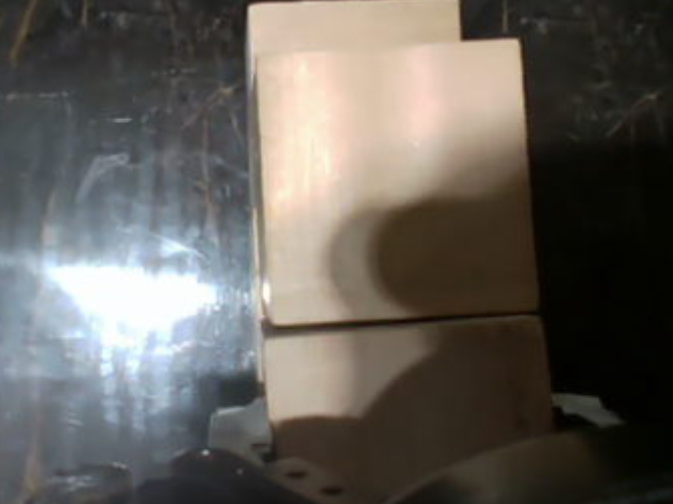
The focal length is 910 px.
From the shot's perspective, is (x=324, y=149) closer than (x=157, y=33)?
Yes

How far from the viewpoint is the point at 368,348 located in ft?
0.633

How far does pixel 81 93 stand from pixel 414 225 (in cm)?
15.7

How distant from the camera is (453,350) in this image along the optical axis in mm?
194

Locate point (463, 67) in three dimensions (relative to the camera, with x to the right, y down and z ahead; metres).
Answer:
(0.028, -0.041, 0.205)

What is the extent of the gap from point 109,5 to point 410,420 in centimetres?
19.4

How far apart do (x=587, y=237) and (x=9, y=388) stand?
20.4 cm

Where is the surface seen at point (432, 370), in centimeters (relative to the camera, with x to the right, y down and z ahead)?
(2.0, 2.5, 19.3)

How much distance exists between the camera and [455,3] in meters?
0.261

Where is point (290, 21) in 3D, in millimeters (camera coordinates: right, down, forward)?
(-13, -65, 254)

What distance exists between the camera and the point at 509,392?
0.638 ft

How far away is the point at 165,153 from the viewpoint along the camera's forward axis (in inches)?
12.17

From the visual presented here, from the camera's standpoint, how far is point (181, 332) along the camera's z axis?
1.006ft

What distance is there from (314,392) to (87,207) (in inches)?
5.76

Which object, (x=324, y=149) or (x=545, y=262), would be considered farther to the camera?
(x=545, y=262)

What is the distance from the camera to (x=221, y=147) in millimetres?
311

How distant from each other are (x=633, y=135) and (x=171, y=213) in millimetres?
162

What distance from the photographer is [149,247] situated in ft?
1.007

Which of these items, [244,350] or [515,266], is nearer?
[515,266]

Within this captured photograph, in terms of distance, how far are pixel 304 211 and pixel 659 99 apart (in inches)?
7.16

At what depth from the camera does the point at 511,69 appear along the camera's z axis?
20.6 centimetres
